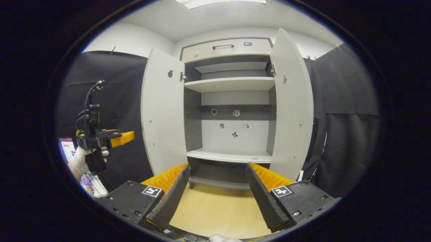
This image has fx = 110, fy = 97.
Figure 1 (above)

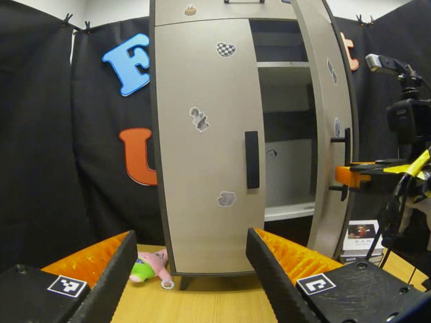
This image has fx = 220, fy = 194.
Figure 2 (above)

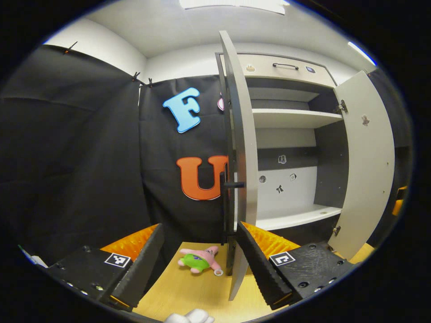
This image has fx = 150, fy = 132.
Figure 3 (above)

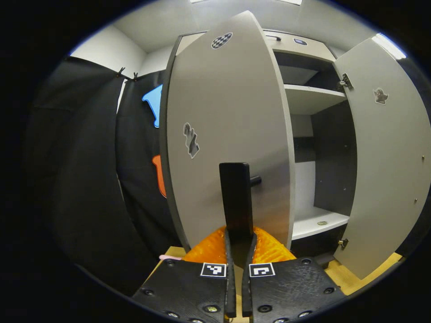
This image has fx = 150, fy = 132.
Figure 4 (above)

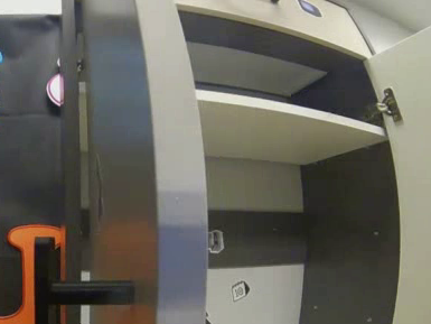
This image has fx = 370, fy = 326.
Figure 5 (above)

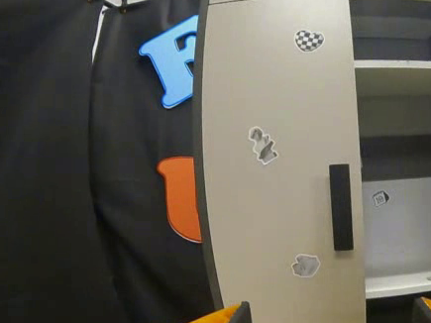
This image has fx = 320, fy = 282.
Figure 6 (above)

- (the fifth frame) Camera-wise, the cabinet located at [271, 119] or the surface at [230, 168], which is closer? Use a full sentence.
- When the cabinet located at [271, 119] and the surface at [230, 168] are compared by distance to the camera, the closer is the cabinet located at [271, 119].
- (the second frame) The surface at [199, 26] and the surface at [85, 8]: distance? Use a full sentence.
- The real-world distance between the surface at [199, 26] and the surface at [85, 8] is approximately 55.9 inches.
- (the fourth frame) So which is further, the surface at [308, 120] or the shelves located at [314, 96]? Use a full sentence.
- Of the surface at [308, 120] and the shelves located at [314, 96], the more remote from the camera is the surface at [308, 120].
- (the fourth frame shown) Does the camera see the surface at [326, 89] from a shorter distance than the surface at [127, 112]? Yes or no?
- Yes
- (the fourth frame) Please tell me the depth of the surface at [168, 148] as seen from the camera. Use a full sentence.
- The surface at [168, 148] sits 10.4 inches from the camera.
